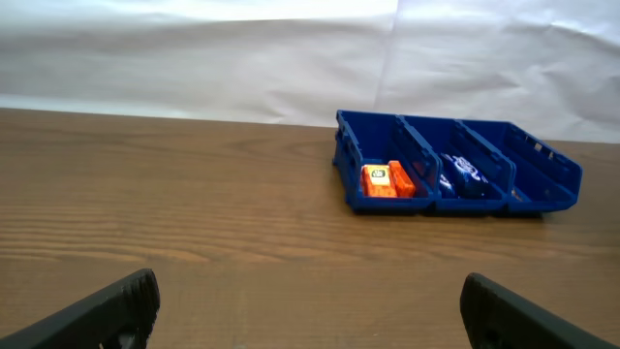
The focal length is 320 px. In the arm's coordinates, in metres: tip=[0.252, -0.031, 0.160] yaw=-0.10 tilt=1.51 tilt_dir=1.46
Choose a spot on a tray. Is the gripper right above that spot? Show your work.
Tray: at (476, 206)
Going straight down, the gripper lands: below the image
Error right in the image ~ 0.216 m
Error up in the image ~ 0.267 m
Image right, in the arm's axes = (cos(yaw), sin(yaw)) = (cos(-0.10), sin(-0.10)) = (0.995, -0.100)
Image up, in the arm's axes = (-sin(yaw), cos(yaw)) = (0.100, 0.995)
Move = error right * image right + error up * image up = 0.216 * (0.995, -0.100) + 0.267 * (0.100, 0.995) = (0.242, 0.244) m
Goal = tip + move = (0.252, -0.031) + (0.242, 0.244) = (0.494, 0.213) m
Length of the move = sqrt(0.242**2 + 0.244**2) = 0.344 m
Lined up (within 0.02 m)? 0.344 >= 0.02, so no
